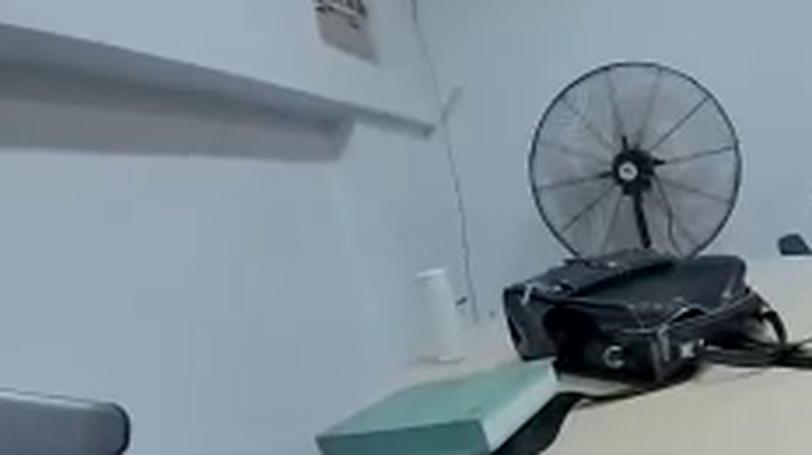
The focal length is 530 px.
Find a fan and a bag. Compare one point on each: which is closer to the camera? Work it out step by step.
Fan: at (635, 159), depth ≈ 188.0 cm
Bag: at (645, 320), depth ≈ 57.1 cm
Compare the depths: 57.1 < 188.0
Answer: bag
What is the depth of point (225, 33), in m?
1.178
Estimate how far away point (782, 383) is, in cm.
48.4
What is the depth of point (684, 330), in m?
0.567
